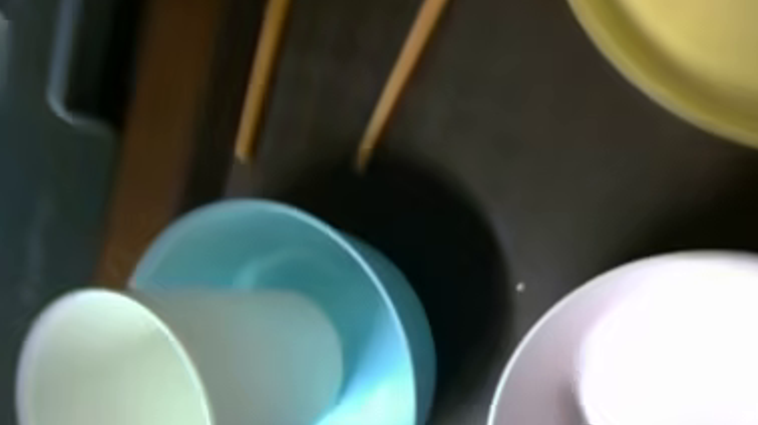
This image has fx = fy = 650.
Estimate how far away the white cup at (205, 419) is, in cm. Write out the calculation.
Actual size: about 9.1 cm
Opposite edges: (19, 419), (317, 419)
Size in the image = 317 - 19 = 298 px
Distance = focal length * actual size / size in the image = 650 * 9.1 / 298 = 19.8 cm
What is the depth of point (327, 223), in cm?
25.4
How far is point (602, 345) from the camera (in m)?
0.196
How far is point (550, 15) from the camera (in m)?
0.219
